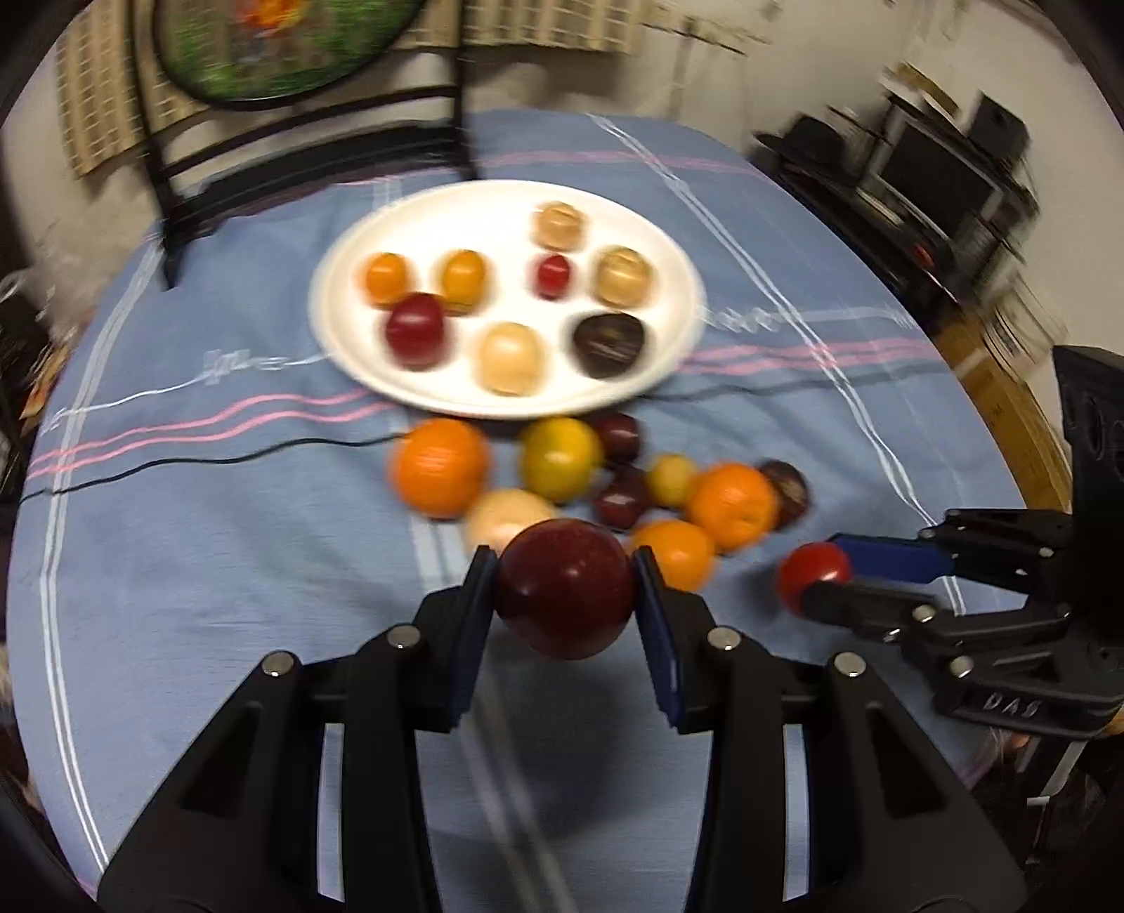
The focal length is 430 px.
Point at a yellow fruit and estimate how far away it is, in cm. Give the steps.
Position in the image: (560, 461)
Edge pixels: (539, 495), (576, 420)
Size in pixels = sqrt((576 - 539)^2 + (495 - 420)^2) = 84 px
Physical size ≈ 3.9 cm
Distance from the camera = focal length * physical size / size in pixels = 430 * 3.9 / 84 = 20.0 cm
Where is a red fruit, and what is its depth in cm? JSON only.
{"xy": [563, 584], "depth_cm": 9.6}
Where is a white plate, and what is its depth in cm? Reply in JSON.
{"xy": [485, 217], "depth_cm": 32.1}
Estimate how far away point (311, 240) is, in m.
0.30
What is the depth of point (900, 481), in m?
0.24
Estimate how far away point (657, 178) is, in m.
0.41
